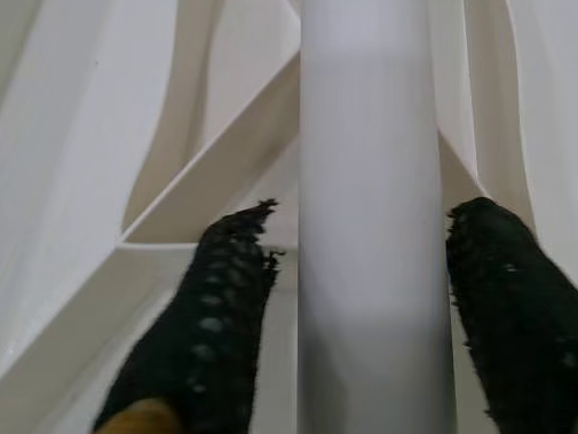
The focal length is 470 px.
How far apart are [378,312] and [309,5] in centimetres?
7.0

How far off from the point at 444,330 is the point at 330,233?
27mm

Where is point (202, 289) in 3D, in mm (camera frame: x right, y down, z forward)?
(-14, 11, 74)

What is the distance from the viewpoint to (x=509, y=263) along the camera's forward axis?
0.074 m

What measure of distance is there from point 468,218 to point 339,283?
3.0cm

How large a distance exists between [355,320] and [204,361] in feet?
0.088

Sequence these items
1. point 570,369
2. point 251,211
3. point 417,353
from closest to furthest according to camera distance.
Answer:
1. point 570,369
2. point 417,353
3. point 251,211

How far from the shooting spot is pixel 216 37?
8.03 inches

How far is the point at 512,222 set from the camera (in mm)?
84

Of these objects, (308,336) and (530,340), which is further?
(308,336)

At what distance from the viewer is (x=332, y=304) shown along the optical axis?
0.081 meters

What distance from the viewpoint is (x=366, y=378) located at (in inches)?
2.97

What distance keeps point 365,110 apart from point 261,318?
44 mm

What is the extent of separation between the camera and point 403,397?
0.246 feet

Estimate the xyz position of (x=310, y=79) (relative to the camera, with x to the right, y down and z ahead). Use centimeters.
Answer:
(0.5, -3.0, 10.0)

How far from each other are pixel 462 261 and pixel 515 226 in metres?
0.012

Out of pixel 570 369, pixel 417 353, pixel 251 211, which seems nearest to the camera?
pixel 570 369

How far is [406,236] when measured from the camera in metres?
0.082

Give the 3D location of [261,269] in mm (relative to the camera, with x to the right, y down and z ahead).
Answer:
(-5, 10, 86)

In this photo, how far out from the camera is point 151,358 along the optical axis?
6.5 centimetres

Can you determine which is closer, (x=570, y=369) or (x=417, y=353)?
(x=570, y=369)

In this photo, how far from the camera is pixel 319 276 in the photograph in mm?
84

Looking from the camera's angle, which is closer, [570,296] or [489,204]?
[570,296]
